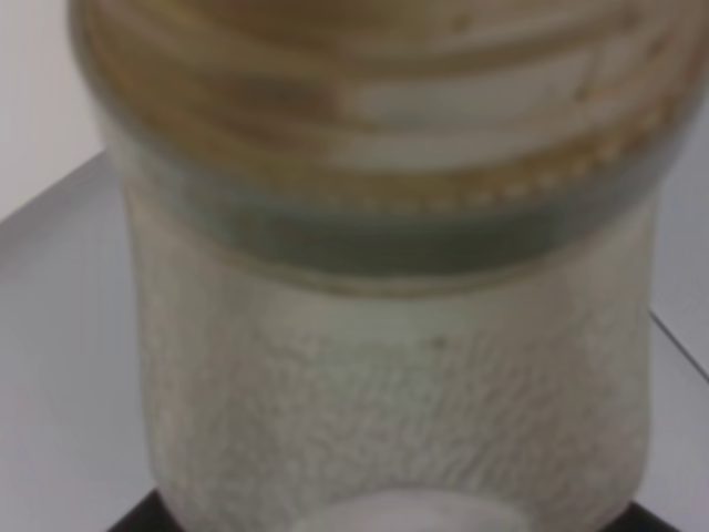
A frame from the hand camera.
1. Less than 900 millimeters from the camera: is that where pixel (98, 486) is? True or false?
True.
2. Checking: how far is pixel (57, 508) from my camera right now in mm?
363 millimeters.
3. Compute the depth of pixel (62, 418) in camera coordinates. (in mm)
380 millimeters.
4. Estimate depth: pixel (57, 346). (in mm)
360 millimeters.
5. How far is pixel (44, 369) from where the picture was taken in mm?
373 millimeters.
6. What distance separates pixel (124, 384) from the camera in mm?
385 millimeters.
